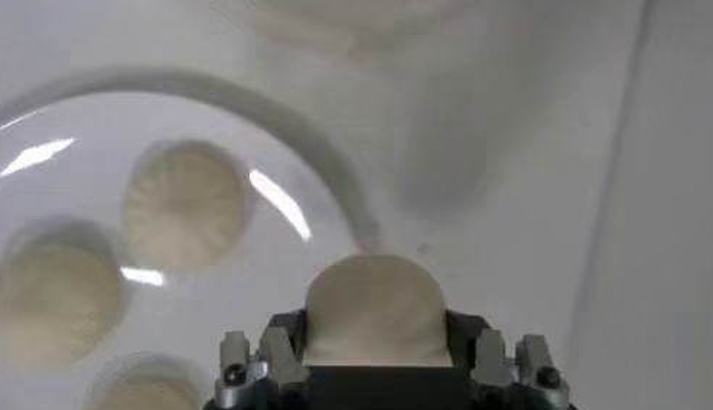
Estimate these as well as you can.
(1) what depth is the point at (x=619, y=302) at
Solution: ~40.0 centimetres
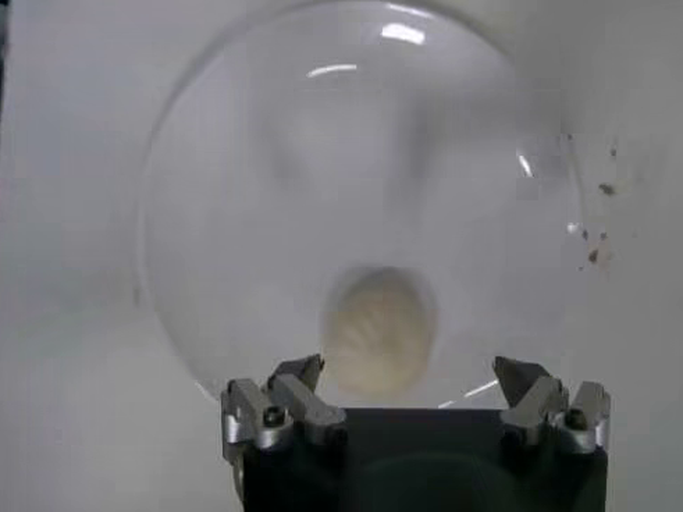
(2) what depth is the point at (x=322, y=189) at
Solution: ~34.1 centimetres
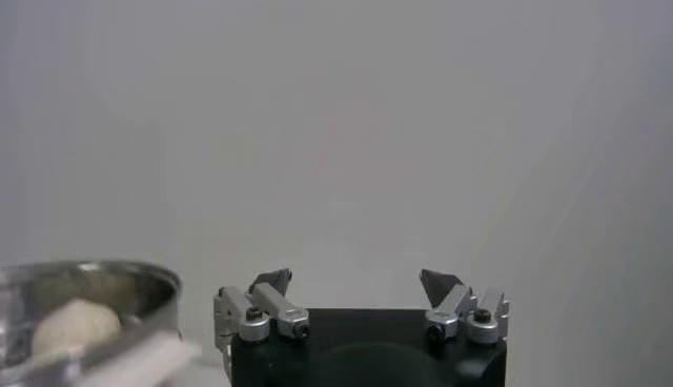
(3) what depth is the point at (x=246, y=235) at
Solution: ~57.1 centimetres
